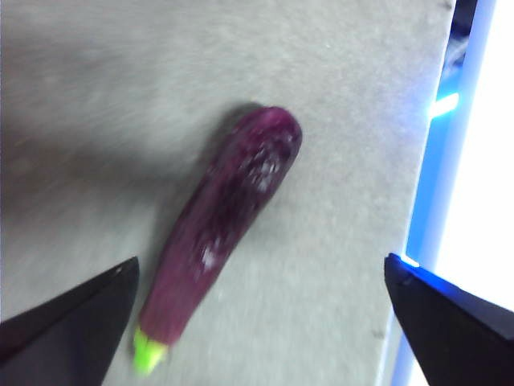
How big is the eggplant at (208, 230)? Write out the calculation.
Real span ≈ 15.9 cm
Opposite edges: (135, 348), (285, 110)
Span in pixels = sqrt((285 - 135)^2 + (348 - 110)^2) = 281 px
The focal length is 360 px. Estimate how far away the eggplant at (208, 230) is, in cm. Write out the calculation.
Distance from the camera = focal length * real span / span in pixels = 360 * 15.9 / 281 = 20.4 cm
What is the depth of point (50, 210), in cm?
21.9
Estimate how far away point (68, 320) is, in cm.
9.0
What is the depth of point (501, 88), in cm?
25.2
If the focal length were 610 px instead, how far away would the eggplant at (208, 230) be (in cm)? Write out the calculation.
Distance from the camera = focal length * real span / span in pixels = 610 * 15.9 / 281 = 34.5 cm
